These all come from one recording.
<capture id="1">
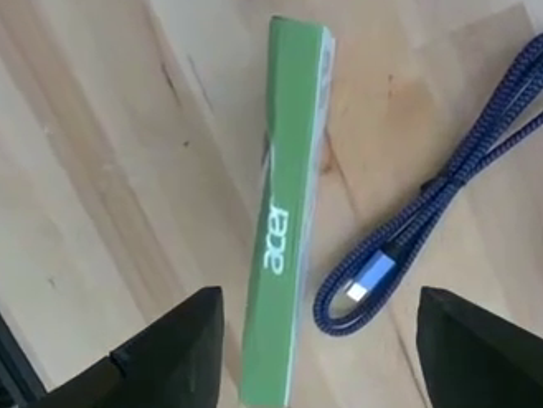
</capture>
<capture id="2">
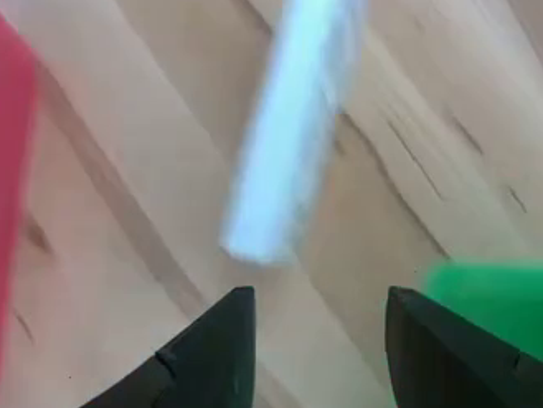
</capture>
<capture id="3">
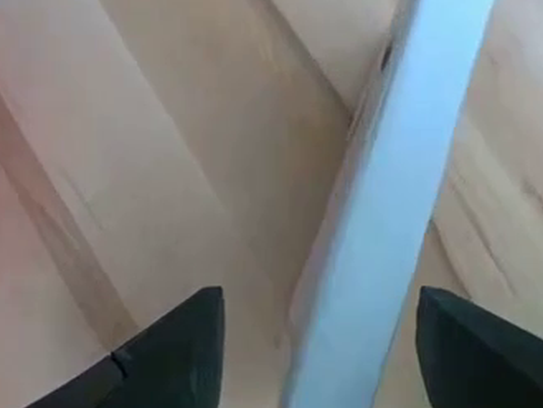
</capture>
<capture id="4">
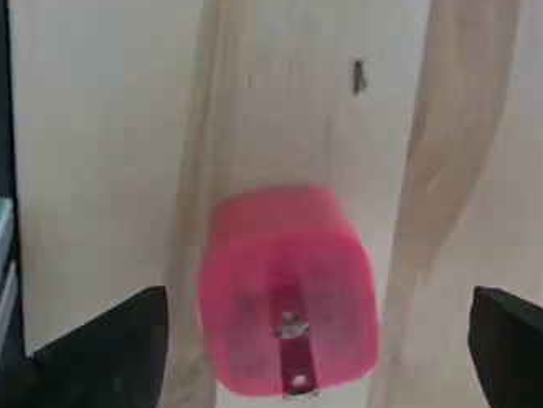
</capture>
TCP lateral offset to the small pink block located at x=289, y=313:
Left 0.8 centimetres
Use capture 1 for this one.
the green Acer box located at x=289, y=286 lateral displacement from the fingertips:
Left 0.7 centimetres
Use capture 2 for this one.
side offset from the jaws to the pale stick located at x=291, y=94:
Left 0.7 centimetres
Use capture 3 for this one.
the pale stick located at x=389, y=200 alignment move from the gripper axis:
Right 0.9 centimetres and up 2.7 centimetres
